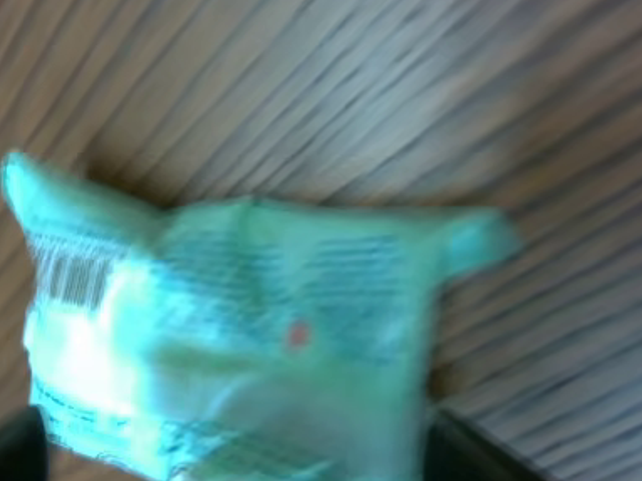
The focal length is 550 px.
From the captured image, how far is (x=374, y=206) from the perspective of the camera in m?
0.14

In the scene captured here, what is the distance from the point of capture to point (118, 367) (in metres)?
0.12

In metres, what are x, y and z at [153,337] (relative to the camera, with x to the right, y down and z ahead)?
(-0.039, 0.022, 0.121)

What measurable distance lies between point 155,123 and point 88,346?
0.209 ft

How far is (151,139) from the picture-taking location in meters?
0.15

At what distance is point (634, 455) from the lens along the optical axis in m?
0.14

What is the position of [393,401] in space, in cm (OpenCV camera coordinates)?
(1.6, 3.8, 13.2)

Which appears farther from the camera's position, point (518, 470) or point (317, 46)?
point (317, 46)

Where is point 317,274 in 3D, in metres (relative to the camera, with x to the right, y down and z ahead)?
(-0.001, 0.008, 0.126)

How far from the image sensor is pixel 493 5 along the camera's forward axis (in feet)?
0.41

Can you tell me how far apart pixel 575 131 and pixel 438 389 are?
6.9 cm

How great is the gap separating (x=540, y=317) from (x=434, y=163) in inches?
1.72

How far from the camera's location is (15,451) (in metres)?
0.07

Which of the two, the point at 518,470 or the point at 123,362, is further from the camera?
the point at 123,362

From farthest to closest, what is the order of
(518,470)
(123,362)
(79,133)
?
(79,133)
(123,362)
(518,470)

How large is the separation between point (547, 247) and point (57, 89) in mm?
138

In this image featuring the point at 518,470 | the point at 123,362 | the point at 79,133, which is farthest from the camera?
the point at 79,133

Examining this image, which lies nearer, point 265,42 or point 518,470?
point 518,470

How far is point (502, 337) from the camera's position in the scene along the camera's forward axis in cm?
14.0

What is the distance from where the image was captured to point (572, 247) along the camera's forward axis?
0.432 feet

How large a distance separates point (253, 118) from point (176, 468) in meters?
0.09

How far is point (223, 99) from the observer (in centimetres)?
14.1

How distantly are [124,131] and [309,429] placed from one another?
0.311 ft
